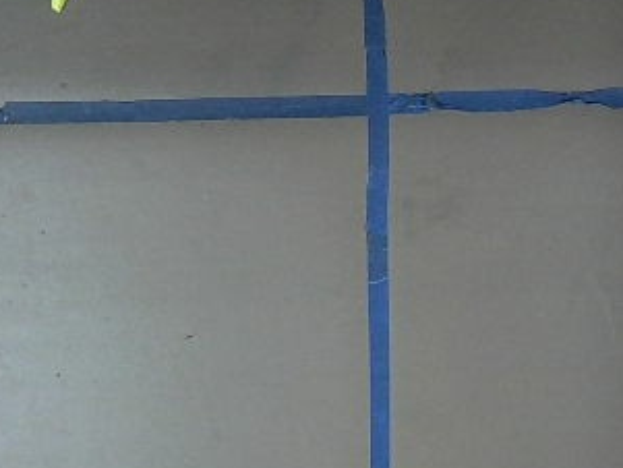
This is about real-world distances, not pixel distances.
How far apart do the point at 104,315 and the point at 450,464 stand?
0.190 meters

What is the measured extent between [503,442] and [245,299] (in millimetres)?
151

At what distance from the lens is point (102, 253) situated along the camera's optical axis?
470 millimetres

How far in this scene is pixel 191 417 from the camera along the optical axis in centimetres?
48.0

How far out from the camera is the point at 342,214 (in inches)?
18.47

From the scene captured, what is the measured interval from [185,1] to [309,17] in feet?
0.192

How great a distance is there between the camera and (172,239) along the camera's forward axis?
47.0cm

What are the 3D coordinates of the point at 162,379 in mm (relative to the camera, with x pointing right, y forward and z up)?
(-75, 477, -73)

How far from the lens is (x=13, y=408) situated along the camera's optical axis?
18.82 inches

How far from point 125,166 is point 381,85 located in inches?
5.08

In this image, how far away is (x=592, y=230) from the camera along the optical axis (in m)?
0.471

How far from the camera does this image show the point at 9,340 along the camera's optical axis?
47.4 cm

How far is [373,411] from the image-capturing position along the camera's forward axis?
480mm

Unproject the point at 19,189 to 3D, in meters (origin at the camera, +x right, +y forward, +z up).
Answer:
(-0.141, 0.466, 0.021)

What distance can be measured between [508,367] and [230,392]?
0.461 ft

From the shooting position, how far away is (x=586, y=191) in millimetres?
469

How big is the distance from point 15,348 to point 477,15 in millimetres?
277

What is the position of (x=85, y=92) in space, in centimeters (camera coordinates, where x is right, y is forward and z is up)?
(-10.7, 46.1, 6.7)
